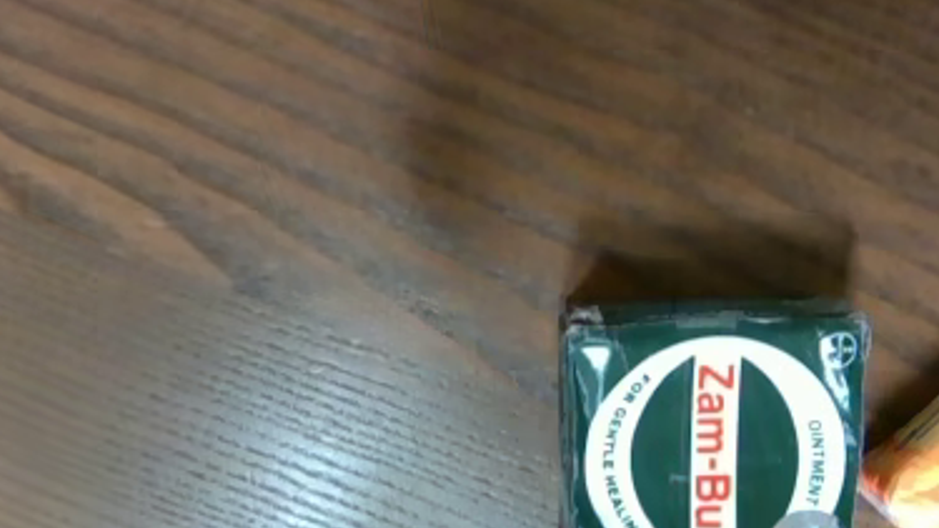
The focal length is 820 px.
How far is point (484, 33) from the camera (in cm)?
18.8
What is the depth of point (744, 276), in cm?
19.2
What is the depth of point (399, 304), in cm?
20.2
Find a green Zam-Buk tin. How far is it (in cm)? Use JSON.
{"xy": [709, 389], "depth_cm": 17.2}
